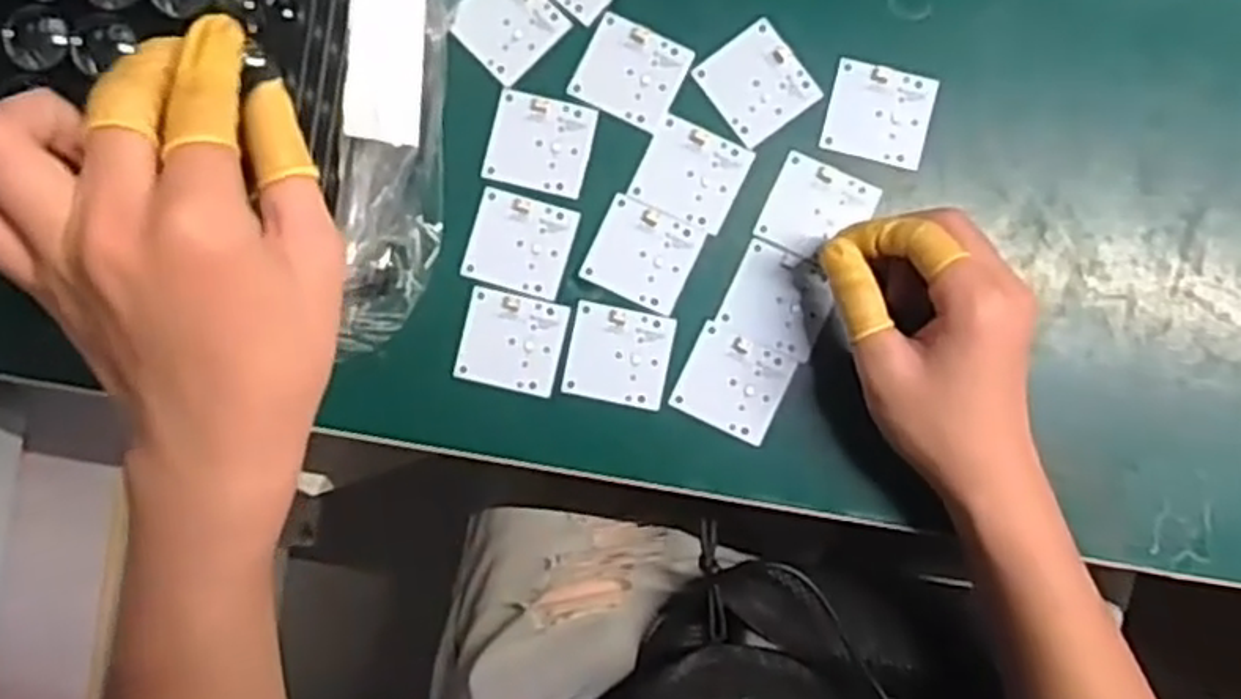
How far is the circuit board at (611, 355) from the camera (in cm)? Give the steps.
Edges: (568, 345), (668, 366)
True span ≈ 4.8 cm
Span in pixels = √((668 - 568)² + (366 - 345)²) = 102 px
Focal length ≈ 980 px
Distance = focal length · true span / span in pixels = 980 · 4.8 / 102 = 46.1 cm
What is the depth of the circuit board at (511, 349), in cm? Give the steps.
Edges: (462, 330), (560, 354)
True span ≈ 4.8 cm
Span in pixels = √((560 - 462)² + (354 - 330)²) = 101 px
Distance = focal length · true span / span in pixels = 980 · 4.8 / 101 = 46.6 cm
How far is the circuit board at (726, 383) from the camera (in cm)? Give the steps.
Edges: (686, 360), (779, 405)
True span ≈ 4.8 cm
Span in pixels = √((779 - 686)² + (405 - 360)²) = 103 px
Distance = focal length · true span / span in pixels = 980 · 4.8 / 103 = 45.7 cm
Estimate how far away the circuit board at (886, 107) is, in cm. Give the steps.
Edges: (830, 100), (929, 125)
True span ≈ 4.9 cm
Span in pixels = √((929 - 830)² + (125 - 100)²) = 102 px
Distance = focal length · true span / span in pixels = 980 · 4.9 / 102 = 47.1 cm
